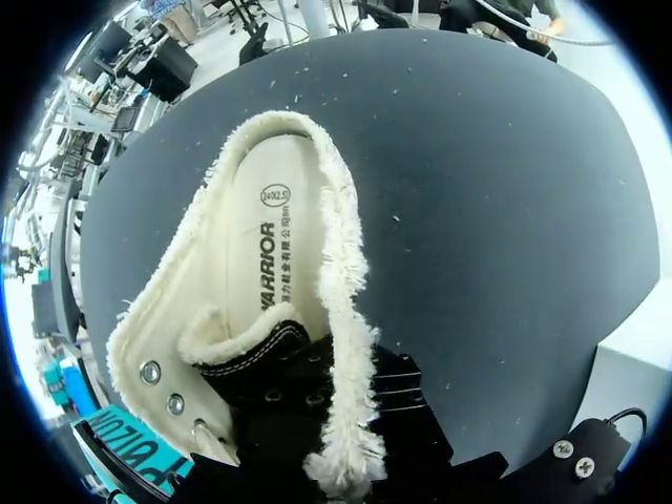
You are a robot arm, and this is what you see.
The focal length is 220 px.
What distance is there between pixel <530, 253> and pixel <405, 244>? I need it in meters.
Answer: Around 0.093 meters, point to point.
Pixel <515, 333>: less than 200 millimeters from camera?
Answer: yep
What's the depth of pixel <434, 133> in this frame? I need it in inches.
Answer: Roughly 4.8 inches from the viewpoint.
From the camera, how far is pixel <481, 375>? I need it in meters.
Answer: Estimated at 0.114 meters.
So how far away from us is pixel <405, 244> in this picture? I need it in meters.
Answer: It's about 0.124 meters away.
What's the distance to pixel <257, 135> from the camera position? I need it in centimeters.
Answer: That's 9.6 centimeters.
